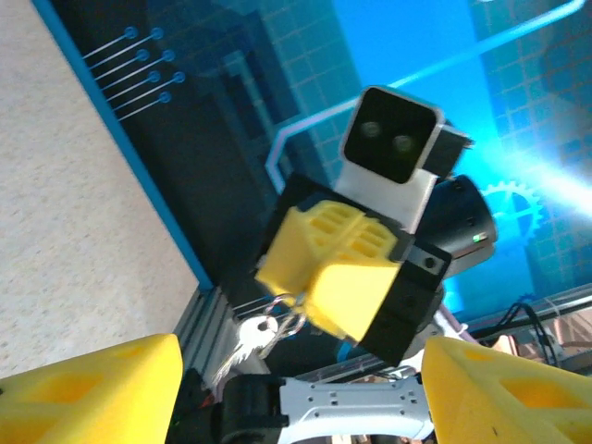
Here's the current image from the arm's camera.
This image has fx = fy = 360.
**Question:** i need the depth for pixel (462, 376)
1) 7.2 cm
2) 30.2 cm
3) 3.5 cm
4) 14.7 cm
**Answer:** 1) 7.2 cm

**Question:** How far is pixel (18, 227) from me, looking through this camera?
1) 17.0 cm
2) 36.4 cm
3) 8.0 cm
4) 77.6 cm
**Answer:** 2) 36.4 cm

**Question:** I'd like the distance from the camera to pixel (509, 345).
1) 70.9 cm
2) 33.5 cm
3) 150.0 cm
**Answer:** 1) 70.9 cm

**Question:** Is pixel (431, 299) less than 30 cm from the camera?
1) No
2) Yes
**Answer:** 2) Yes

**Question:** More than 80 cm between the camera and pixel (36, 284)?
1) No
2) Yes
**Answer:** 1) No

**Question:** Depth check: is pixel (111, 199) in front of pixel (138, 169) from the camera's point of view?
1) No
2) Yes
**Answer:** 2) Yes

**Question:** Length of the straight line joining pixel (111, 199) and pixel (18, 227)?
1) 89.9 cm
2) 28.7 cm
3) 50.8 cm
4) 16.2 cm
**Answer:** 4) 16.2 cm

